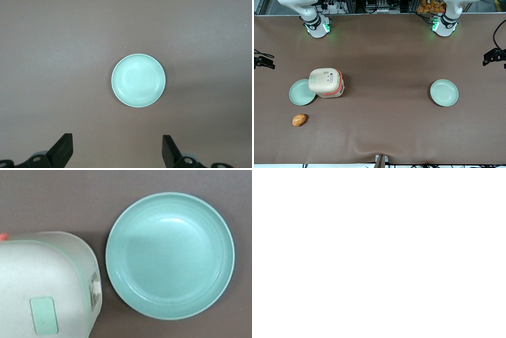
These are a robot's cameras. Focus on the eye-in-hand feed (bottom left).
What depth does the camera see the button @ (44, 315) at? A rough figure will do. Spell it out.
Thirty-eight centimetres.
What is the true length of the button @ (44, 315), not its size in pixels? A rough figure will do. Spell it out.
Four centimetres.
Determine whether the button @ (44, 315) is narrower than 4 centimetres.
Yes.
